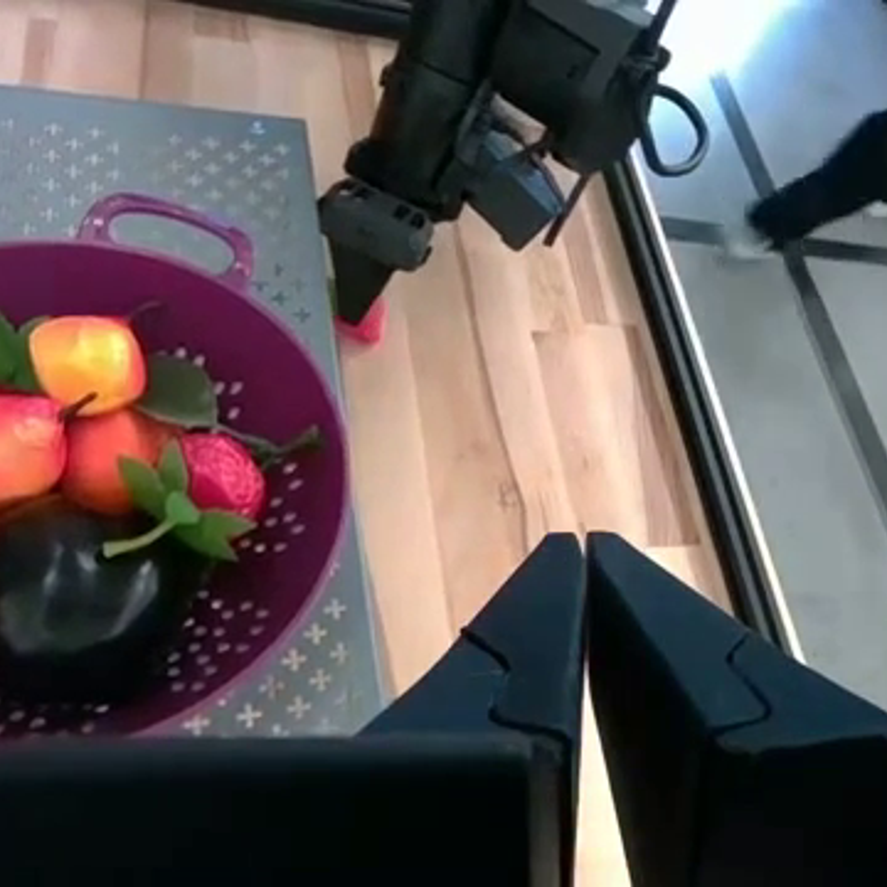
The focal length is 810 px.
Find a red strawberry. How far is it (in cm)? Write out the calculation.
Pixel: (222, 471)
Endpoints: (190, 476), (262, 476)
Size in the image = 262 − 190 = 72 px
True size ≈ 1.8 cm
Distance from the camera = focal length × true size / size in the image = 810 × 1.8 / 72 = 20.2 cm
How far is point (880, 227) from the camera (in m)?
2.407
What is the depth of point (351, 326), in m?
0.494
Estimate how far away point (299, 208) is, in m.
0.362
